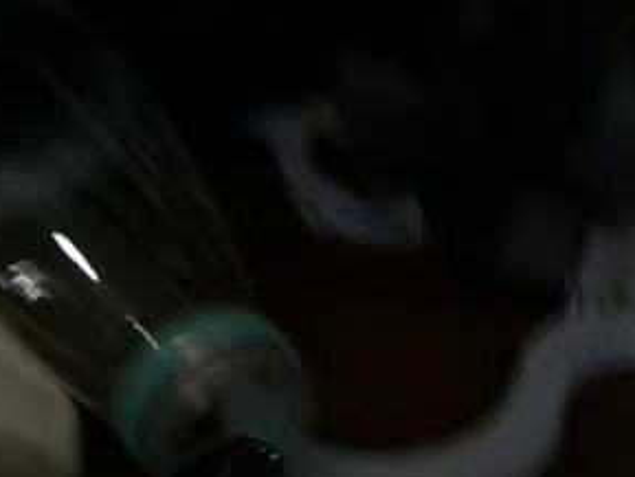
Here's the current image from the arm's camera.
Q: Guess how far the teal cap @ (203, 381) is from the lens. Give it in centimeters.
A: ~16.0 centimeters
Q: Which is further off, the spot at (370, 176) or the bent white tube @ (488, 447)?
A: the spot at (370, 176)
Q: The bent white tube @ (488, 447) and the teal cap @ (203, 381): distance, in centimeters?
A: ~5.7 centimeters
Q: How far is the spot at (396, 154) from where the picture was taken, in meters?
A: ~0.231 meters
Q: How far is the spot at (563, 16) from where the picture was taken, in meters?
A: ~0.195 meters
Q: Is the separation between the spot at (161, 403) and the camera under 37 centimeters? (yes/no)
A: yes
